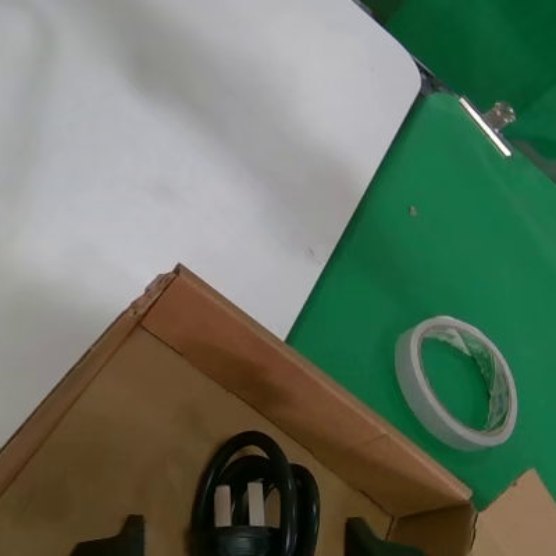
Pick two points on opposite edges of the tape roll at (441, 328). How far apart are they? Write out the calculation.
Physical size ~ 8.9 cm
Opposite edges: (418, 325), (498, 444)
Size in pixels = sqrt((498 - 418)**2 + (444 - 325)**2) = 143 px
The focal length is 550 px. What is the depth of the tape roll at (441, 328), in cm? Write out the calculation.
Distance = focal length * physical size / size in pixels = 550 * 8.9 / 143 = 34.2 cm
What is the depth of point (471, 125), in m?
0.535
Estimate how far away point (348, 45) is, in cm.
49.7
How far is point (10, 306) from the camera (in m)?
0.251
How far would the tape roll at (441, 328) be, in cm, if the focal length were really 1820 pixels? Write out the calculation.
Distance = focal length * physical size / size in pixels = 1820 * 8.9 / 143 = 113.3 cm
